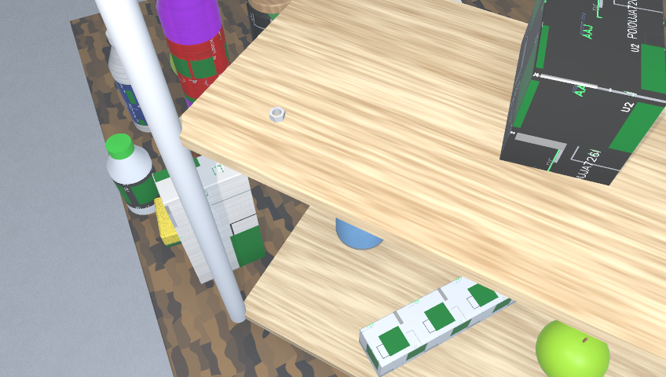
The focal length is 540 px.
[request] what is distance of the nut at pixel (275,111) to the camera
[reply] around 0.374m
[request] At what distance from the camera does the bottle at pixel (132,173) appear?
[reply] around 0.649m
[request] Which has the larger depth value, the surface at (507,81) or the box at pixel (428,323)?
[reply] the box at pixel (428,323)
[request] Quick one: depth of the surface at (536,316)?
[reply] around 0.619m
[request] distance the nut at pixel (275,111) and the bottle at pixel (132,173)
[reply] around 0.344m
